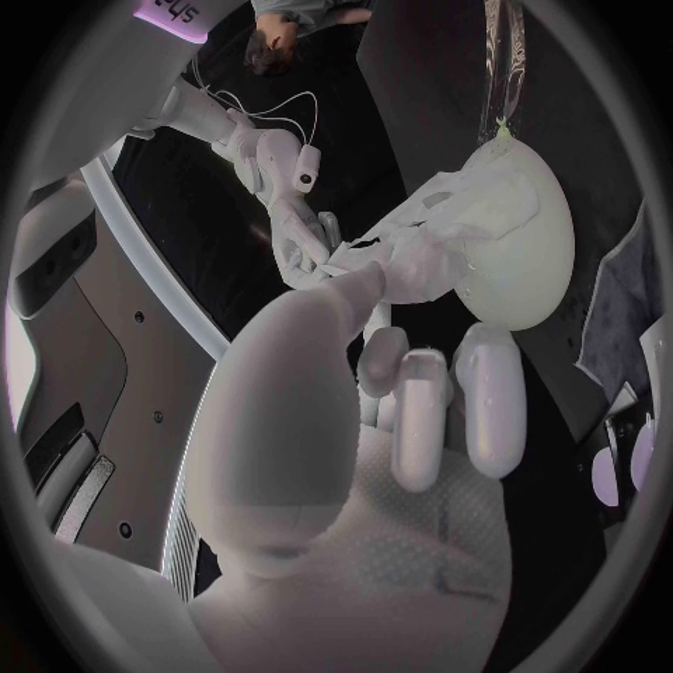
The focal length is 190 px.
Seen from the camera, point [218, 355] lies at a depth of 127.3 cm.
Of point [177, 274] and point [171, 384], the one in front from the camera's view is point [171, 384].
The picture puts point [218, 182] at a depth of 79.6 cm.
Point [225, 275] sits 112.6 cm from the camera.
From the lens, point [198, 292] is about 117.1 cm away.
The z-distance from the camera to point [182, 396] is 96.8 cm.
